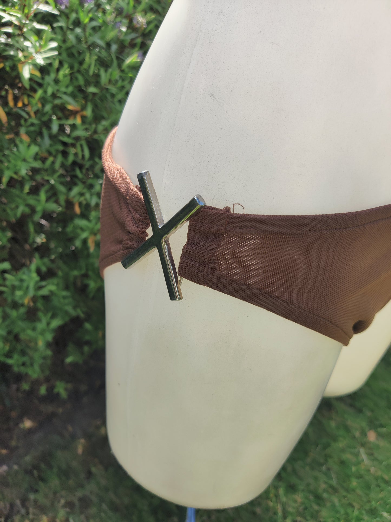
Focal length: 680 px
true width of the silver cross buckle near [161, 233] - 5cm
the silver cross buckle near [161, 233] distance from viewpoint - 32cm
